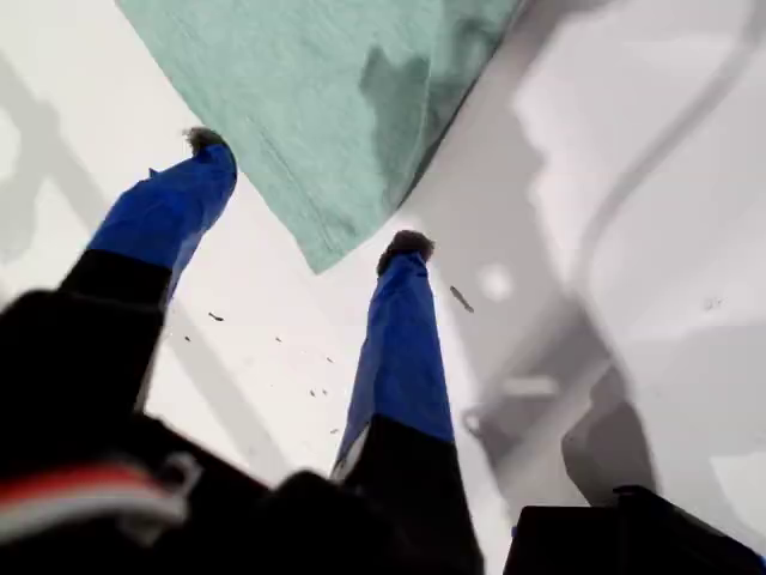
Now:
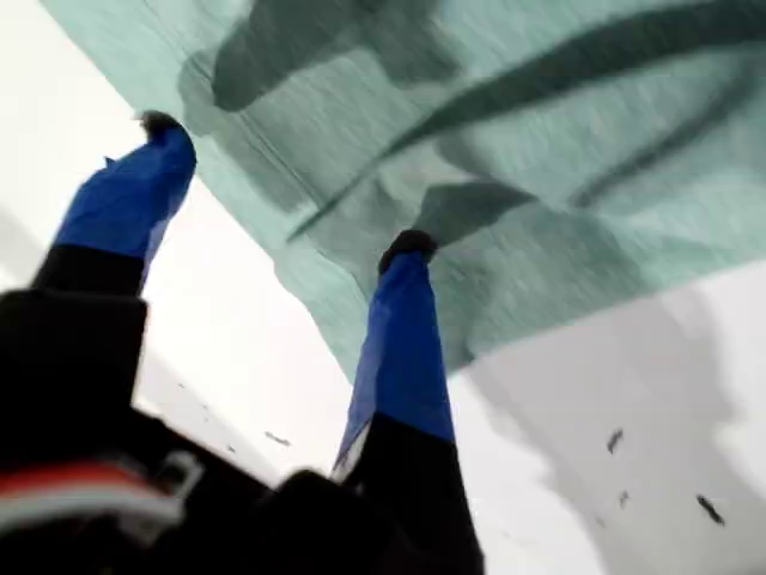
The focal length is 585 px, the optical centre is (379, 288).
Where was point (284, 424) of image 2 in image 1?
[230, 290]
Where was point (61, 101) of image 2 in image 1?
[131, 36]
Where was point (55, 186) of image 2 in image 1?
[117, 96]
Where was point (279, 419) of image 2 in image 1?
[227, 286]
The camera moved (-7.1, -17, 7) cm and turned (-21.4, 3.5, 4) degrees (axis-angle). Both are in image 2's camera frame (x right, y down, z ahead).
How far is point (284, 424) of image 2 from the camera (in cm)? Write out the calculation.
Same point in image 1: (230, 290)
Lens distortion: small
Corrected for the turn = (230, 290) rotated by (21.4, -3.5, -4) degrees = (171, 72)
Parallax in y = 72 − 424 = -352 px
Pixels from centre = 72 − 288 = -216 px
Depth = (focal length × move down − pixels from centre × move ahead) ÷ parallax = (585 × (-17) − (-216) × 7) ÷ (-352) = (-9945 − (-1512)) ÷ (-352) = -8433 ÷ (-352) = 24.0 cm
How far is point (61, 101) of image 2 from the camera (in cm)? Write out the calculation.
Same point in image 1: (131, 36)
Lens distortion: small
Corrected for the turn = (131, 36) rotated by (21.4, -3.5, -4) degrees = (-25, -279)
Parallax in y = -279 − 101 = -380 px
Pixels from centre = -279 − 288 = -567 px
Depth = (focal length × move down − pixels from centre × move ahead) ÷ parallax = (585 × (-17) − (-567) × 7) ÷ (-380) = (-9945 − (-3969)) ÷ (-380) = -5976 ÷ (-380) = 15.7 cm
